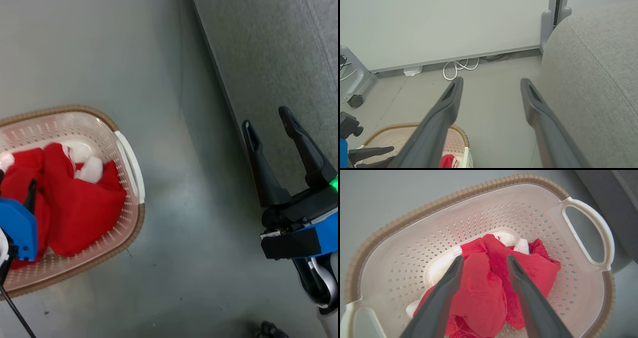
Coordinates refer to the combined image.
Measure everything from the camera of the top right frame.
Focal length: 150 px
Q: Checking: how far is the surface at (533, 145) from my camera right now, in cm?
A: 45.8
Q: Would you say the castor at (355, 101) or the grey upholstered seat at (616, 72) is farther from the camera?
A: castor
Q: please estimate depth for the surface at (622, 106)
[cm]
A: 15.3
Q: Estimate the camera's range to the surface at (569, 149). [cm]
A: 5.9
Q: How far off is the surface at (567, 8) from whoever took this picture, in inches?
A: 21.8
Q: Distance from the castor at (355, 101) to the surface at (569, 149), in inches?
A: 36.8
